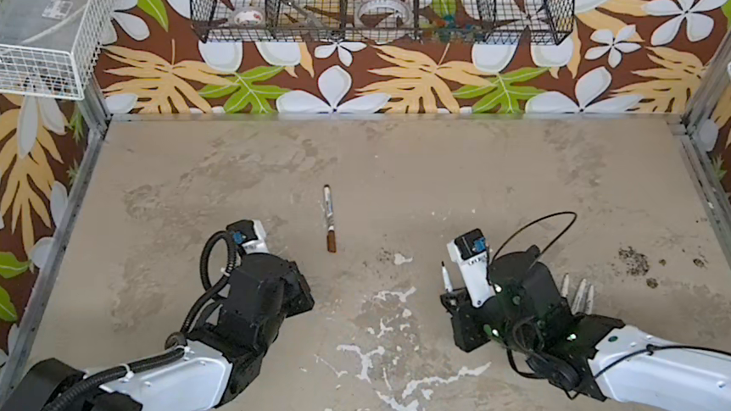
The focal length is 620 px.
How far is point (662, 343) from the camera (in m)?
0.588
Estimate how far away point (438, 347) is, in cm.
93.1
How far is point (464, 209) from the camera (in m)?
1.086
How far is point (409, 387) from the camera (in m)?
0.891
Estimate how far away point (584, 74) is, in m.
1.184
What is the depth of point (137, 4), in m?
1.063
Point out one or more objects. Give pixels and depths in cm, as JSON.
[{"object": "white wire basket", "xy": [32, 14], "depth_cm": 86.9}]
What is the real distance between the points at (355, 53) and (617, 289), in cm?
61.0
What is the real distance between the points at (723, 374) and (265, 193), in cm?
77.7
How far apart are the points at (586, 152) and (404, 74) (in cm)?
37.5
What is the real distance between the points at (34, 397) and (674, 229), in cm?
98.4
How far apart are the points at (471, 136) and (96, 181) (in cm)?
71.0
